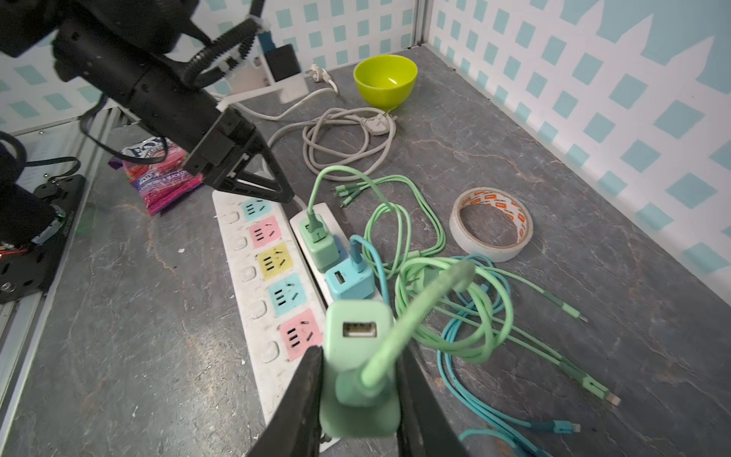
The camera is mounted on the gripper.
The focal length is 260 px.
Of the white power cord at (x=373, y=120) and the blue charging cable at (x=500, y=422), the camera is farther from the white power cord.
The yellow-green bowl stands 5.9 centimeters high.
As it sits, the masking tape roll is 2.3 centimeters tall.
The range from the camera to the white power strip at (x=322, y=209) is 33.1 centimeters.
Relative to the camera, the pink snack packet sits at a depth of 37.5 centimeters.
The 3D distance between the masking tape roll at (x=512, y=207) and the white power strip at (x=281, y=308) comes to 29.9 centimeters.
